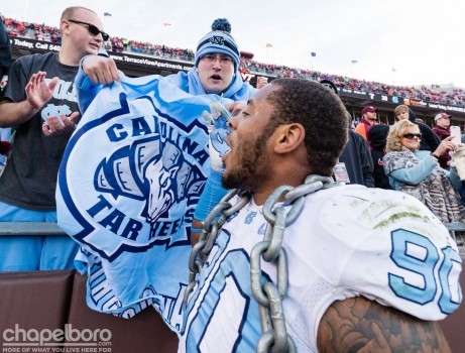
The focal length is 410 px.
The carolina tar heels flag @ column 135, row 193 — depth?
(A) 6.09 meters (B) 1.42 meters (C) 2.94 meters (D) 12.63 meters
B
